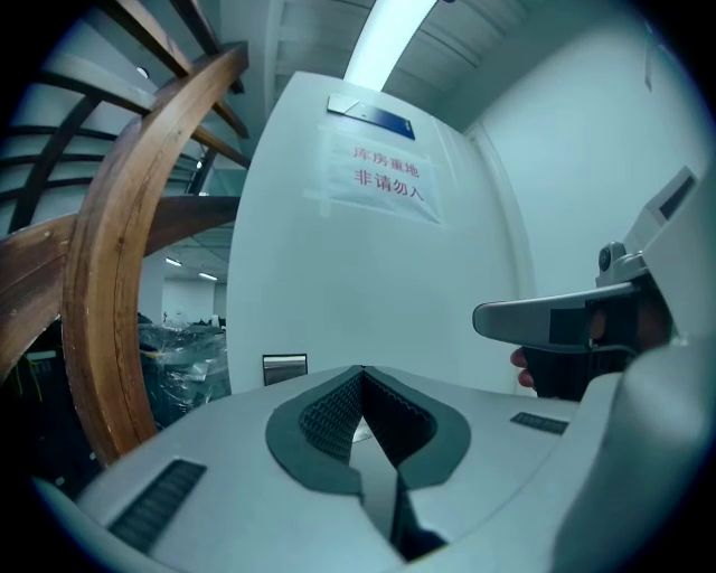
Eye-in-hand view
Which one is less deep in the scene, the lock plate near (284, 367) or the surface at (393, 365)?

The lock plate near (284, 367).

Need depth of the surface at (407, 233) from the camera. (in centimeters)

34.8 cm.

